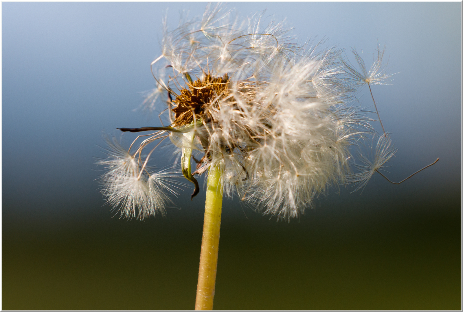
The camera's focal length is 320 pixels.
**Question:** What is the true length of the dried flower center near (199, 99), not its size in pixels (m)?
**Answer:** 0.013 m end to end.

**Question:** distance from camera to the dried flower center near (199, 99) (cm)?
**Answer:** It's about 5.6 cm away.

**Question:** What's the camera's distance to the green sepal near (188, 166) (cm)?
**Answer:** Estimated at 5.5 cm.

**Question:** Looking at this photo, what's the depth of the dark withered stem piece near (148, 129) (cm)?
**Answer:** It's 5.2 cm away.

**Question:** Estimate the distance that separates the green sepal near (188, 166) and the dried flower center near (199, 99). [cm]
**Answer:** They're about 1.2 cm apart.

